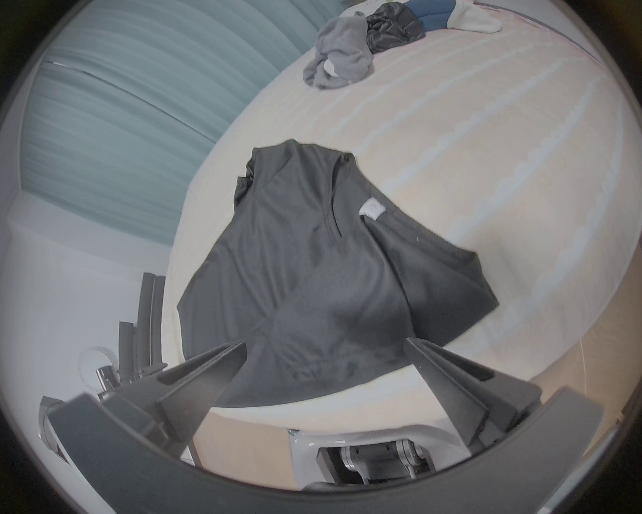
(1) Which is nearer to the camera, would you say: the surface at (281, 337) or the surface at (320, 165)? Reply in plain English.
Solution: Looks like the surface at (281, 337).
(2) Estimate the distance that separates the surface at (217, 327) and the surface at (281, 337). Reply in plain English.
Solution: About 201 millimetres apart.
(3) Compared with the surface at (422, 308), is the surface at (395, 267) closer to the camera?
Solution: no
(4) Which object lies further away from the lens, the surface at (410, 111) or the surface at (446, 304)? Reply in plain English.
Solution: The surface at (410, 111) lies farther out.
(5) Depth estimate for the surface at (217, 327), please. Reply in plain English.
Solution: Looks like 287 millimetres.
